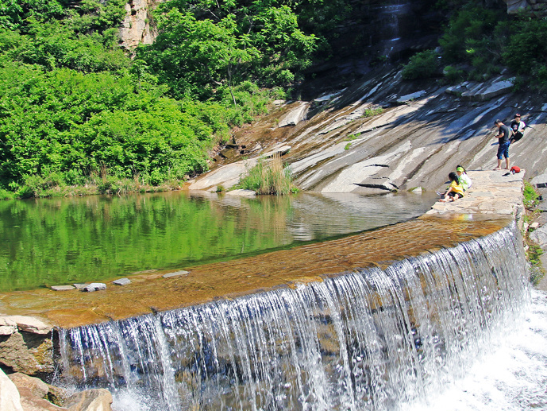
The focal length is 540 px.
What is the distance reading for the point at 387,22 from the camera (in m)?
27.1

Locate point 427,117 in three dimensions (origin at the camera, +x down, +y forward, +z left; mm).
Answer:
(-3167, 19457, -5510)

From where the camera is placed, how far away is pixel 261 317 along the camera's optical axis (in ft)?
19.5

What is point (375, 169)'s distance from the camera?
17.5m

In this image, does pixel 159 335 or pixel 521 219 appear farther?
pixel 521 219

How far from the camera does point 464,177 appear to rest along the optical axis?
12.7 metres

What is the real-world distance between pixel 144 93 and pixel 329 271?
17459 mm

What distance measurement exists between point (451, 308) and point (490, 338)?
108cm

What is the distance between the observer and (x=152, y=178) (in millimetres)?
20354

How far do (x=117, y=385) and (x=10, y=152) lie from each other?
1856 cm

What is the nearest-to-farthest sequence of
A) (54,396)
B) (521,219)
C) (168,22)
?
1. (54,396)
2. (521,219)
3. (168,22)

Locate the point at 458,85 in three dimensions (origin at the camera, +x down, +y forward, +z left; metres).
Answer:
(-4.50, 20.35, -6.92)

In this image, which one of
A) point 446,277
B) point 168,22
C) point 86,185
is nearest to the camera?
point 446,277

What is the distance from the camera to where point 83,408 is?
4.61 metres

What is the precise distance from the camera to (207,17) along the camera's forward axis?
27.0 meters

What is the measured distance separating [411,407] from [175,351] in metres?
3.17

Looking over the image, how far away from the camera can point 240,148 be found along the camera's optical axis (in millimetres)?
22262

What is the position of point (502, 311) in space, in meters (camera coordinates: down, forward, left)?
(1.66, 8.66, -3.61)

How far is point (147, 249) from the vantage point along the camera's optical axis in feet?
30.8

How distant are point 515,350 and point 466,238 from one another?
180 centimetres

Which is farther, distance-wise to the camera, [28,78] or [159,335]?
[28,78]

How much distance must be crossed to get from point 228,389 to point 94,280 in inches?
106

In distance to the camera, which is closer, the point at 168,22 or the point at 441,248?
the point at 441,248
